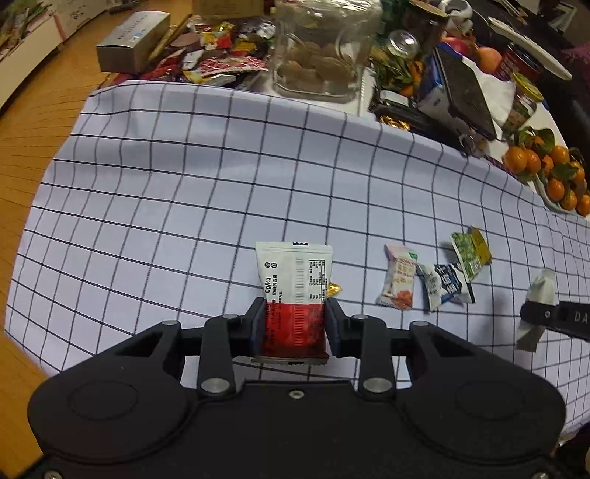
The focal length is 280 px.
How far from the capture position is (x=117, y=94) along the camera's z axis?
248mm

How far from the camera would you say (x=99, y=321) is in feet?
0.700

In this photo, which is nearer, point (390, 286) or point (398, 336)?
point (398, 336)

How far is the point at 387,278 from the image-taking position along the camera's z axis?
0.251 meters

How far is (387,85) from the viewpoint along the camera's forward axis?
32.8 centimetres

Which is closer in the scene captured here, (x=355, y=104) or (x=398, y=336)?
(x=398, y=336)

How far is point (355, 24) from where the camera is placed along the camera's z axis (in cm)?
24.2

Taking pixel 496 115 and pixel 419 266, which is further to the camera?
pixel 496 115

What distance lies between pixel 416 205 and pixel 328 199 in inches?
4.09

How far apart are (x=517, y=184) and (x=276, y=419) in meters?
0.431

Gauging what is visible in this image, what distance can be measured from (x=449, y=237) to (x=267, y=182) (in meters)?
0.214

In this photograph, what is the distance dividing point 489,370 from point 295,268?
0.388 ft

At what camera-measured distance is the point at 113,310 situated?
220 mm

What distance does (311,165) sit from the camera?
293mm

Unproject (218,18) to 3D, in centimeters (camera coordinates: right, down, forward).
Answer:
(-15.4, -42.6, 38.3)

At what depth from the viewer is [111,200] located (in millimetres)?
264

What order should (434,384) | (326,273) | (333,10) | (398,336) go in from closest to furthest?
1. (434,384)
2. (398,336)
3. (326,273)
4. (333,10)

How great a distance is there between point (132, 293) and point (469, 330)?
1.142ft

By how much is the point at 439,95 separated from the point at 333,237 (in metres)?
0.230

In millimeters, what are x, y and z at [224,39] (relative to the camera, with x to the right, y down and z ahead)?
(-114, -309, 329)

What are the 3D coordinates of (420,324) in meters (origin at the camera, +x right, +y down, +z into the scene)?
(0.046, 0.032, 0.094)

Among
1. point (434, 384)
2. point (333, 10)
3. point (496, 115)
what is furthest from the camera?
point (496, 115)

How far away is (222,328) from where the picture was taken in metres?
0.094
